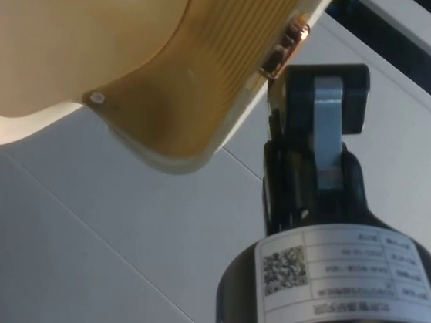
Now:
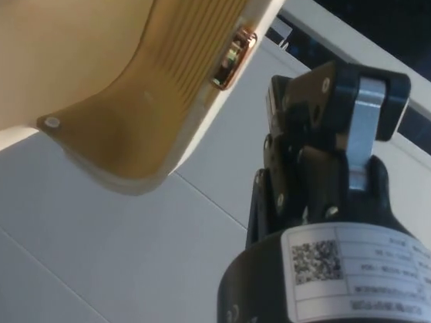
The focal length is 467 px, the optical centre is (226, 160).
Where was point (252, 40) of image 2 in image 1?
[305, 32]
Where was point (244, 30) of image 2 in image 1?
[297, 21]
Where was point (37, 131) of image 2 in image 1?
[82, 106]
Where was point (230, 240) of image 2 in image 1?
[258, 202]
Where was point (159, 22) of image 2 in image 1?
out of view
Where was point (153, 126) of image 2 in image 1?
[194, 104]
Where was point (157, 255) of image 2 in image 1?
[187, 214]
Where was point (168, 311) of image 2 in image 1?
[196, 267]
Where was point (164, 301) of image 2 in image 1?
[193, 257]
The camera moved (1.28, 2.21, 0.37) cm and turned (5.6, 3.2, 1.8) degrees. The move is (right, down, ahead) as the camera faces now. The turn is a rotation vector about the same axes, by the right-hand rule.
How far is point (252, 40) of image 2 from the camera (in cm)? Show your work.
Same point in image 1: (305, 32)
Lens distortion: small
Corrected for the turn = (305, 32) rotated by (-5.6, -3.2, -1.8) degrees = (274, 79)
Disparity in y = 79 - 40 = 39 px
Pixels from centre = 79 - 160 = -81 px
Depth = (focal length × move down - pixels from centre × move ahead) / disparity = (467 × 2.21 - (-81) × 0.37) / 39 = (1032.07 - (-29.97)) / 39 = 1062.04 / 39 = 27.2 cm
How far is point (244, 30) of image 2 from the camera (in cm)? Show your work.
Same point in image 1: (297, 21)
Lens distortion: small
Corrected for the turn = (297, 21) rotated by (-5.6, -3.2, -1.8) degrees = (266, 68)
Disparity in y = 68 - 30 = 38 px
Pixels from centre = 68 - 160 = -92 px
Depth = (focal length × move down - pixels from centre × move ahead) / disparity = (467 × 2.21 - (-92) × 0.37) / 38 = (1032.07 - (-34.04)) / 38 = 1066.11 / 38 = 28.1 cm
